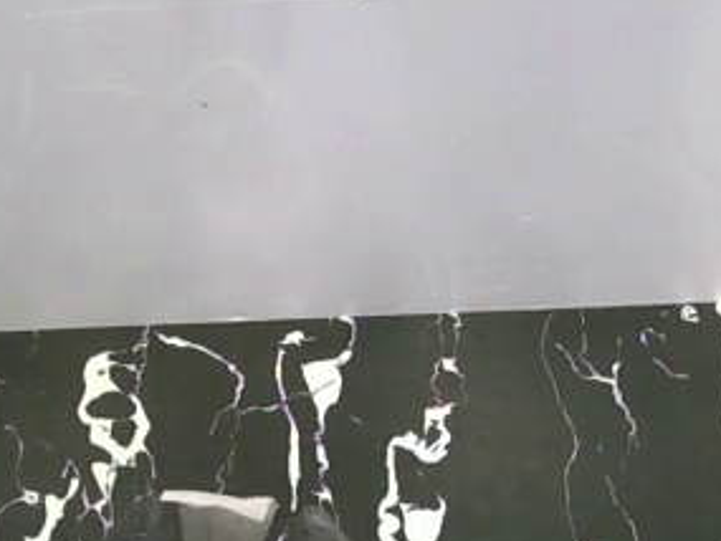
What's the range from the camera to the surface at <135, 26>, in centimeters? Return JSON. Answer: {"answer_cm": 21.2}
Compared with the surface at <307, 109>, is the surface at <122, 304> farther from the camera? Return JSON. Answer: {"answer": true}
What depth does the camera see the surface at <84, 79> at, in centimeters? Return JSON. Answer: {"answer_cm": 22.6}
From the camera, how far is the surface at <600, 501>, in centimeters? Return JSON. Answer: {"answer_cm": 34.1}
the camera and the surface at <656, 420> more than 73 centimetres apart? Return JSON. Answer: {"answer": false}
